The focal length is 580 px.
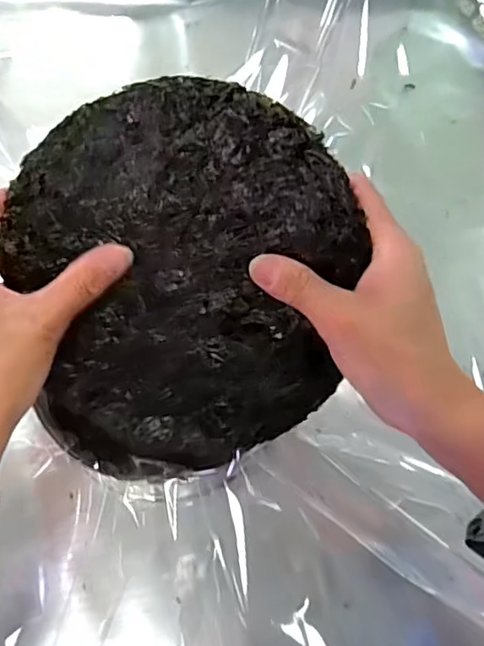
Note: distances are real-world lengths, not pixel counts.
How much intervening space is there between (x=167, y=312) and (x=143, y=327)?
1.7cm

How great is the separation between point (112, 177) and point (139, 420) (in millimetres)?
139

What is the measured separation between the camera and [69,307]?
283 mm

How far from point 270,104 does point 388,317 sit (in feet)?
0.38

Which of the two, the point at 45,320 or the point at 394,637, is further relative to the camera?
the point at 394,637

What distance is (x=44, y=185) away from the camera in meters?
0.30

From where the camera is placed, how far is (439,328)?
283 millimetres

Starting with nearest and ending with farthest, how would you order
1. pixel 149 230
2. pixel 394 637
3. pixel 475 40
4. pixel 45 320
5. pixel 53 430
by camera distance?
pixel 45 320 < pixel 149 230 < pixel 53 430 < pixel 394 637 < pixel 475 40

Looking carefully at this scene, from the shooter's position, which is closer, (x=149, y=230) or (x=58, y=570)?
(x=149, y=230)

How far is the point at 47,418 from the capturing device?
1.153 ft

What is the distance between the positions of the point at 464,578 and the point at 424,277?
243 millimetres

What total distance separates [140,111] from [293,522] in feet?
1.05

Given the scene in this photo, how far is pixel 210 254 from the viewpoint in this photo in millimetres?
307

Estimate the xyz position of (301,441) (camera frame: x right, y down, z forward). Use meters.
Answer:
(0.045, 0.091, 0.459)

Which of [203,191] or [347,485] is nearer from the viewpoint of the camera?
[203,191]

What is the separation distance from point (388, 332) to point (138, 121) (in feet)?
0.53

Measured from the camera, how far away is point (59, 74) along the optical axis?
23.13 inches

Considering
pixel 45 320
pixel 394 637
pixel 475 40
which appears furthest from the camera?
pixel 475 40

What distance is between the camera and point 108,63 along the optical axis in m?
0.60

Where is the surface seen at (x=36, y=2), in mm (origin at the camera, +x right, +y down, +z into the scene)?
(-227, -356, 606)

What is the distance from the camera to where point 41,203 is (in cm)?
30.3

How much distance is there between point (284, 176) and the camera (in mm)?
280

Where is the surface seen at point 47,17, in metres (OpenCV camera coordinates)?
(-0.212, -0.335, 0.600)
